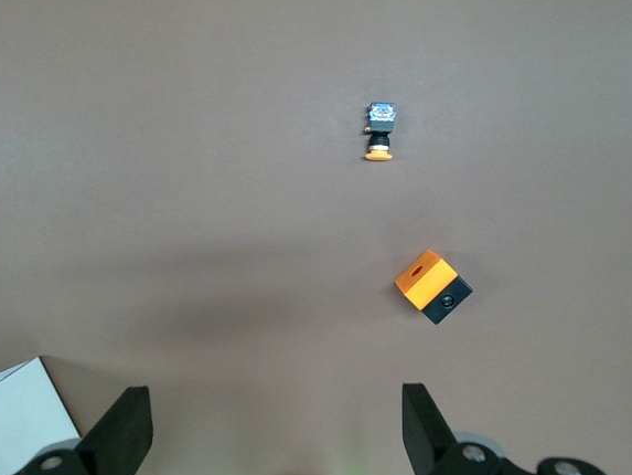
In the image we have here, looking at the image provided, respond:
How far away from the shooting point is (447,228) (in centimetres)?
64.9

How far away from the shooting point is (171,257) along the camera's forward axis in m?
0.655

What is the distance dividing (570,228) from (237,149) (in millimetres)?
514

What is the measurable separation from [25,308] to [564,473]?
0.776m

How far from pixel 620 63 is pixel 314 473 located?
78.2cm

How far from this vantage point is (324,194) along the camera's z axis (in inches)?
25.23

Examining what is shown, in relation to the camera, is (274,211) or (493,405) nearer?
(274,211)

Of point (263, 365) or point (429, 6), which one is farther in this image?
point (263, 365)

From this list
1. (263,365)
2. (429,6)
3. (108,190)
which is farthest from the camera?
(263,365)

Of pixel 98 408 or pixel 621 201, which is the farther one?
pixel 98 408

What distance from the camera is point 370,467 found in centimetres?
71.2

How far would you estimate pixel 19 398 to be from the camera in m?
0.606

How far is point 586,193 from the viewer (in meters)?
0.641

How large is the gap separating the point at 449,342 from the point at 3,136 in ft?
2.474

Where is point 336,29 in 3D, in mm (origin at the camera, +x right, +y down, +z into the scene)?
(29, -296, 604)

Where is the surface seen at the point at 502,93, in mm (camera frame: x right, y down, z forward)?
(268, -208, 619)

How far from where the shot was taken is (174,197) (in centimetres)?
64.1

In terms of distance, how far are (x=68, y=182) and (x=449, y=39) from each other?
0.600 m

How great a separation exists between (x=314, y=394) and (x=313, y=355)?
0.225 ft

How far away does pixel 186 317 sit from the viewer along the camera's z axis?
0.670m

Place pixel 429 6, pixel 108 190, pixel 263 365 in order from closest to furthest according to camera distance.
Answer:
1. pixel 429 6
2. pixel 108 190
3. pixel 263 365

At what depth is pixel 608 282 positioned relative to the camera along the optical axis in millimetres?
662

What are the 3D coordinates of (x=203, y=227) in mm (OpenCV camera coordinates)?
(-172, -16, 648)
